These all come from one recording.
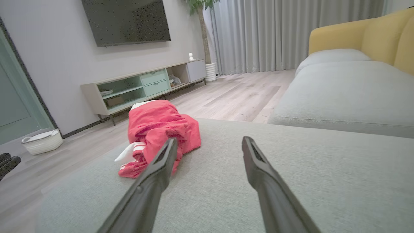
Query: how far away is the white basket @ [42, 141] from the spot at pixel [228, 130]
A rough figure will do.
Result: 2.0m
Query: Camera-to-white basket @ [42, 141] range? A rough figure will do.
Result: 1.5m
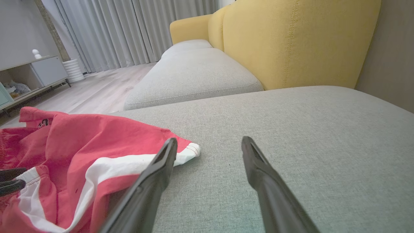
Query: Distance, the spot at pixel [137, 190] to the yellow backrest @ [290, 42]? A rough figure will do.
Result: 0.6m
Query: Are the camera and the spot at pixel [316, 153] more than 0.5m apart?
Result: no
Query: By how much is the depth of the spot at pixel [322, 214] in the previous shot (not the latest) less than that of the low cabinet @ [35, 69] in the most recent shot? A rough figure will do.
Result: 1.8m
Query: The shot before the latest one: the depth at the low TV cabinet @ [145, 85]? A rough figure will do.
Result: 2.2m
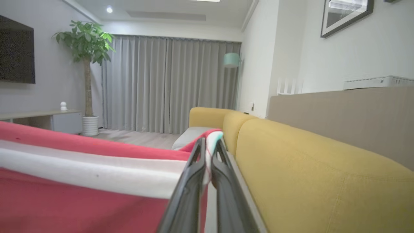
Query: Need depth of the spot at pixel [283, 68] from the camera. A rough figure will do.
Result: 1.6m
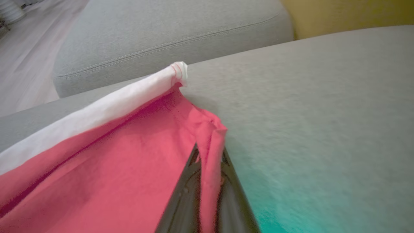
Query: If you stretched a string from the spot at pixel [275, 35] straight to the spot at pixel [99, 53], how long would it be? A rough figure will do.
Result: 0.4m
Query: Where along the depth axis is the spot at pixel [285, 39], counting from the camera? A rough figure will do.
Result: 0.3m
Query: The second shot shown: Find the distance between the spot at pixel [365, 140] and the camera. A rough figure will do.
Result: 0.2m
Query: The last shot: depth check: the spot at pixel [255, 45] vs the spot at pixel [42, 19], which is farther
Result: the spot at pixel [42, 19]
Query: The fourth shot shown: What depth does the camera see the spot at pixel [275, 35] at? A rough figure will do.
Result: 0.3m
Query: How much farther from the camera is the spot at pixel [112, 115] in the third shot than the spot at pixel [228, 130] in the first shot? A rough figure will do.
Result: 3.2m
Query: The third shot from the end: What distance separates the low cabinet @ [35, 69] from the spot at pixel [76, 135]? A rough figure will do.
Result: 2.8m
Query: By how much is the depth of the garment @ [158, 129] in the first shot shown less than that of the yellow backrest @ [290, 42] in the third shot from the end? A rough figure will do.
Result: 0.2m
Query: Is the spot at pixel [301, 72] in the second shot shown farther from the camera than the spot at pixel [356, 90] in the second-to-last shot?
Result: no
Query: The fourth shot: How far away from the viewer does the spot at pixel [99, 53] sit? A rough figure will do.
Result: 0.3m
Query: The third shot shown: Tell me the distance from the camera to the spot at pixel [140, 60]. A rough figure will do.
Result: 3.4m
